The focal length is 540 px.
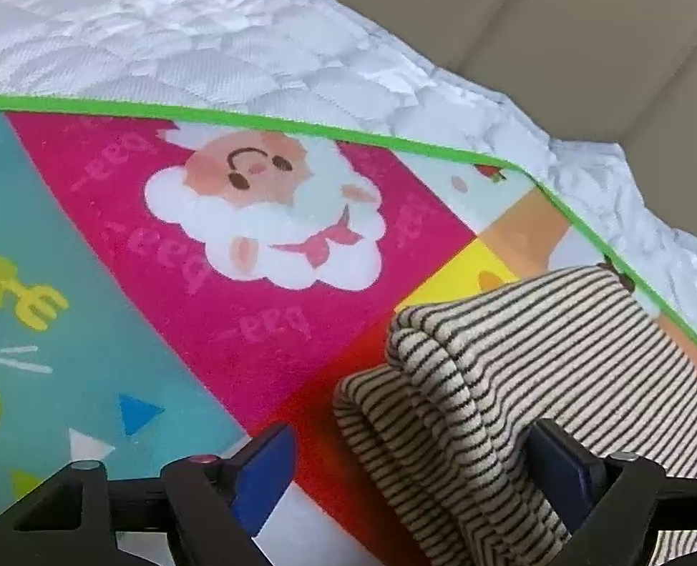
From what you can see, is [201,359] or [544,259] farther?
[544,259]

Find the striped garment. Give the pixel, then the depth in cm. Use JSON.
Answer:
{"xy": [522, 382], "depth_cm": 13.7}

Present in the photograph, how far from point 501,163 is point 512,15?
189 millimetres

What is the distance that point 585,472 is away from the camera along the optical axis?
0.097 meters

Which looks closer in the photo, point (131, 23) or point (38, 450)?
point (38, 450)

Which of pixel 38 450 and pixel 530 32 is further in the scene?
pixel 530 32

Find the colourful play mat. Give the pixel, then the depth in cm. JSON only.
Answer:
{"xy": [122, 289], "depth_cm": 18.2}

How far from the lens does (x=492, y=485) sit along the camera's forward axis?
124 millimetres

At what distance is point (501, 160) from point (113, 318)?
0.294m

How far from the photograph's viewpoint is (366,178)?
0.943 ft

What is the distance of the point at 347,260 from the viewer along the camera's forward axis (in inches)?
9.54

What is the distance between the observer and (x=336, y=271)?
0.235 metres

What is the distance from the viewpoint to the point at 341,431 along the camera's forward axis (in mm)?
181

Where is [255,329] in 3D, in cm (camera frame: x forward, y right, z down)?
(19.7, -3.5, 1.7)

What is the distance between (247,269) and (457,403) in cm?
11.4

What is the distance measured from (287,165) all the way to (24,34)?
192mm

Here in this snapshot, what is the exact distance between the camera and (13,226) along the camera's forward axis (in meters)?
0.177

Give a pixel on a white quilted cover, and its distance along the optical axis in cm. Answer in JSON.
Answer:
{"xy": [122, 18], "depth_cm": 30.9}

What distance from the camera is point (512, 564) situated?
12.4cm

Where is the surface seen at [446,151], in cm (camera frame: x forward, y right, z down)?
(34.6, 6.4, -8.8)
